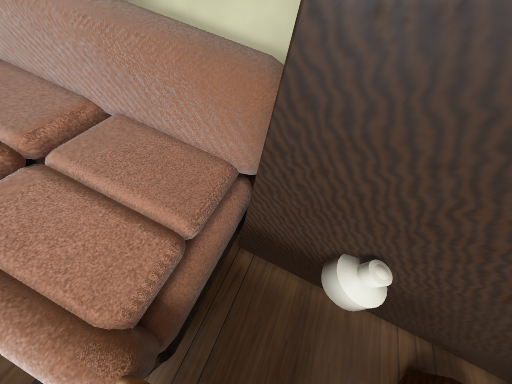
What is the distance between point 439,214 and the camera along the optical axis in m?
0.515

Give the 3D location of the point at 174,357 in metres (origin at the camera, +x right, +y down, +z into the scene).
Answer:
(-0.479, 0.972, 1.068)

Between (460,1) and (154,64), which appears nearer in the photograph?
(460,1)

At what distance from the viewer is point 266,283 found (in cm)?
136.6

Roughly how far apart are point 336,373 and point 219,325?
79.3 centimetres

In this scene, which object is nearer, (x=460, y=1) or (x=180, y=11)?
(x=460, y=1)

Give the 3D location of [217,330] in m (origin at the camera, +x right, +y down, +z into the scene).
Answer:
(-0.247, 0.889, 1.168)

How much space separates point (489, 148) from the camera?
14.22 inches

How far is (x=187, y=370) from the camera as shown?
1047 mm

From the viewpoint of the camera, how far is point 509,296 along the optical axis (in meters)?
0.641

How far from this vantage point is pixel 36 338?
0.472m

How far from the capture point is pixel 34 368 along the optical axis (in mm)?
458

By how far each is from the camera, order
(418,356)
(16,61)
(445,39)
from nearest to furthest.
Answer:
(445,39), (16,61), (418,356)

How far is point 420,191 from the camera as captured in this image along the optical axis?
48.7 cm

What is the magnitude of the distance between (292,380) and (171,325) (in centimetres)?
90.8

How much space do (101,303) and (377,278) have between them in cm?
95.9

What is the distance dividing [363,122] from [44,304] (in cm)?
98.9

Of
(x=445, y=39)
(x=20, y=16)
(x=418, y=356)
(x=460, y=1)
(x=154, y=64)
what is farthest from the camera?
(x=418, y=356)

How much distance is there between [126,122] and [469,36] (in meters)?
1.243

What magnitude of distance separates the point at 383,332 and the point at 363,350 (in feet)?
0.704

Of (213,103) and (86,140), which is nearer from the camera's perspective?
(213,103)

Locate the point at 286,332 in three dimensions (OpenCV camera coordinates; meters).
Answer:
(0.204, 0.942, 1.219)

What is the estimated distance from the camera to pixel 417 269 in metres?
0.741
